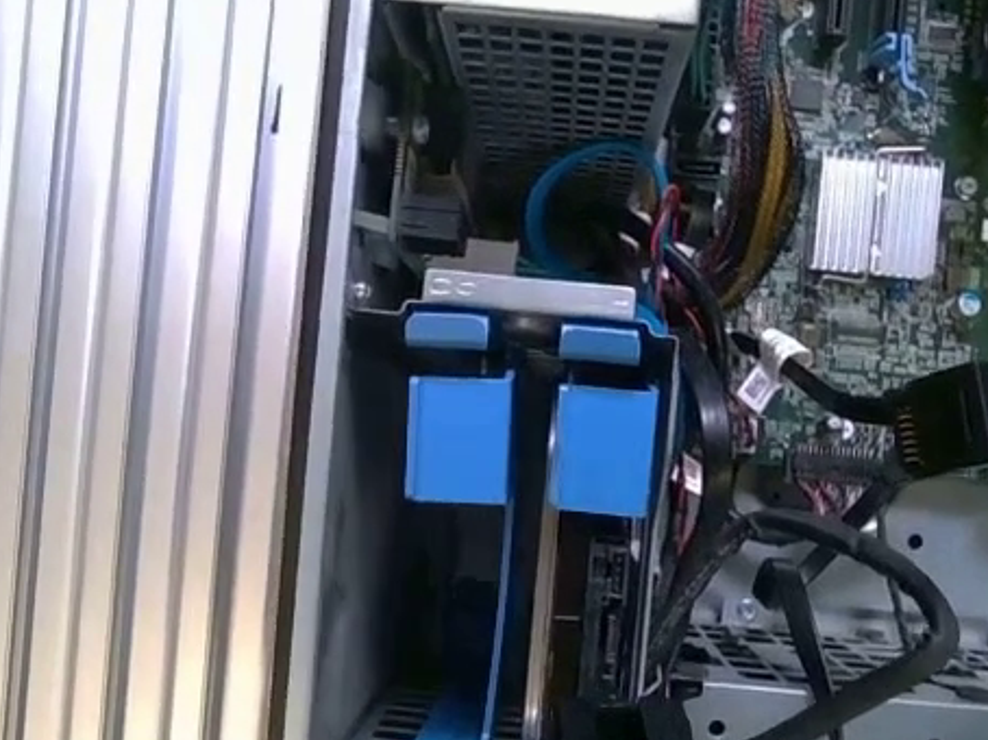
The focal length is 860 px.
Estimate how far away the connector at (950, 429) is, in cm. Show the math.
True span ≈ 1.4 cm
Edge pixels: (939, 371), (959, 469)
Span in pixels = √((959 − 939)² + (469 − 371)²) = 100 px
Distance from the camera = focal length × true span ÷ span in pixels = 860 × 1.4 ÷ 100 = 12.0 cm
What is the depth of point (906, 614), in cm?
32.4
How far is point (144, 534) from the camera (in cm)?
33.4
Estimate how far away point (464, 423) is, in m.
0.177
